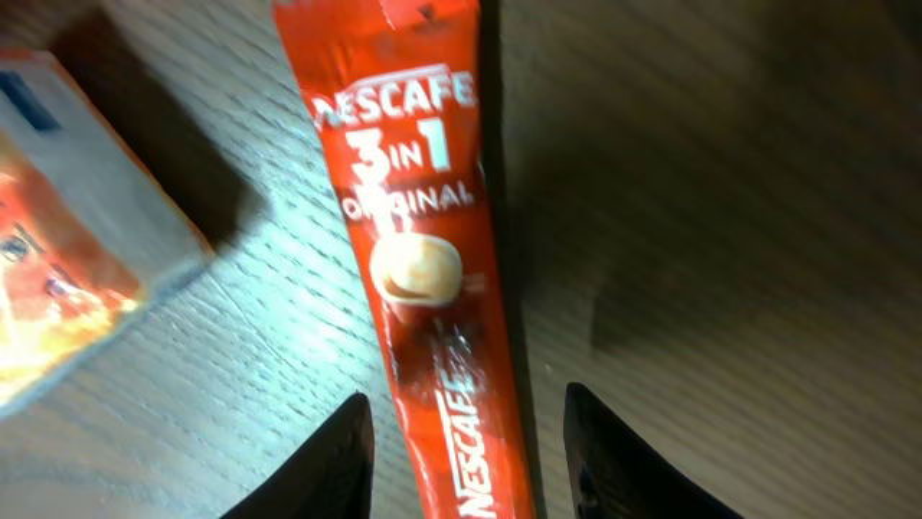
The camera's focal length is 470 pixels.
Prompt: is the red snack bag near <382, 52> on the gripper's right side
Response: No.

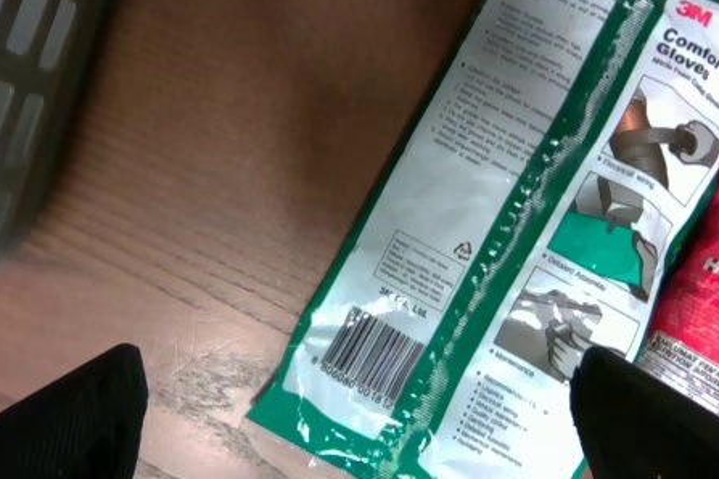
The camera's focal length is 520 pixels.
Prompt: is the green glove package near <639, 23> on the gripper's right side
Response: Yes.

